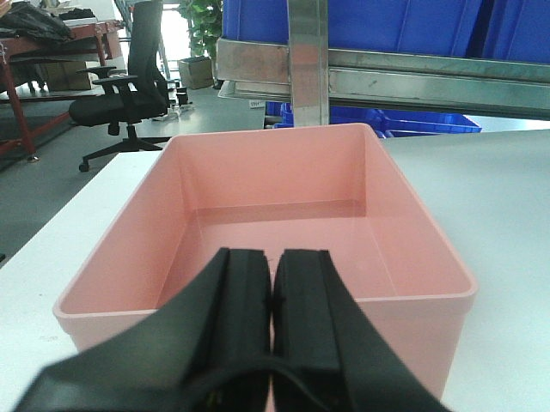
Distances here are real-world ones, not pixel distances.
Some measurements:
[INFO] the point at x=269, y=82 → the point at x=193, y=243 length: 346 mm
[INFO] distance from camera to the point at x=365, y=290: 374 mm
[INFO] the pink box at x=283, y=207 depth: 529 mm
